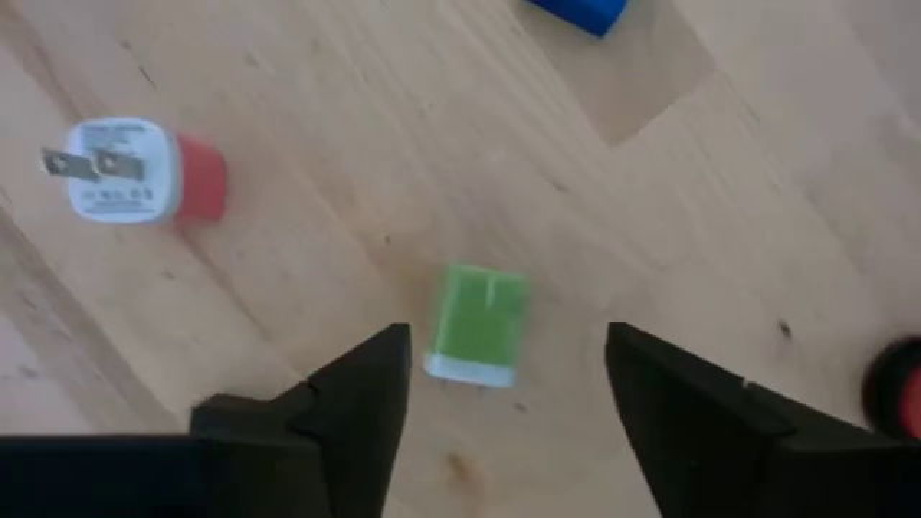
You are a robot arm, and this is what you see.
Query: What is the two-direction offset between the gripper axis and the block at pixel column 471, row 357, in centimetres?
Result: left by 0.8, down by 2.4
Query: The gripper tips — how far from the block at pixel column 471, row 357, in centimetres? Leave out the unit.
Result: 4.0
